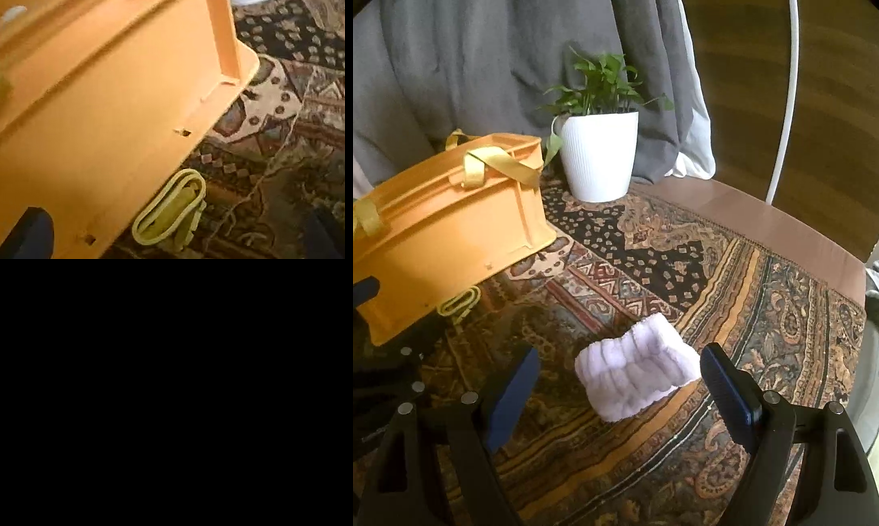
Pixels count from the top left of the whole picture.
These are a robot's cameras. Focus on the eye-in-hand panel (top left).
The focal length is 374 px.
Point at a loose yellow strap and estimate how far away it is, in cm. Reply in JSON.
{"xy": [171, 210], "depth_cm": 20.6}
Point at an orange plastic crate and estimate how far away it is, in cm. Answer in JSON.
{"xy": [35, 113], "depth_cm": 15.7}
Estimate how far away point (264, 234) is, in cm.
19.8
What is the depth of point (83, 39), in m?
0.161
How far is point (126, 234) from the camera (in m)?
0.218
